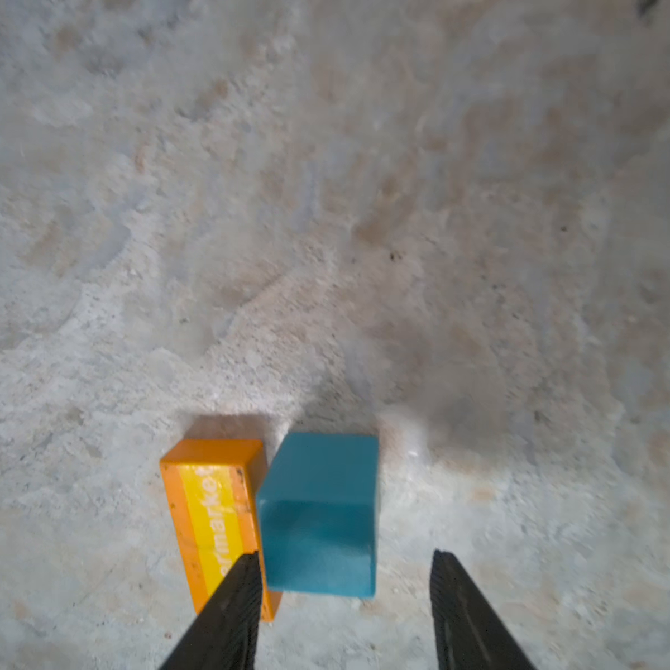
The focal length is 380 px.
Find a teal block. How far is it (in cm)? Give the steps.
Pixel: (316, 498)
Edge pixels: (257, 514), (376, 516)
Span in the image = √((376 − 257)² + (516 − 514)²) = 119 px
Physical span ≈ 3.0 cm
Depth = focal length × physical span ÷ span in the image = 380 × 3.0 ÷ 119 = 9.6 cm
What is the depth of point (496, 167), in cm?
9.1
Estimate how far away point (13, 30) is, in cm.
9.5
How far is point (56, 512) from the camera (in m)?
0.144
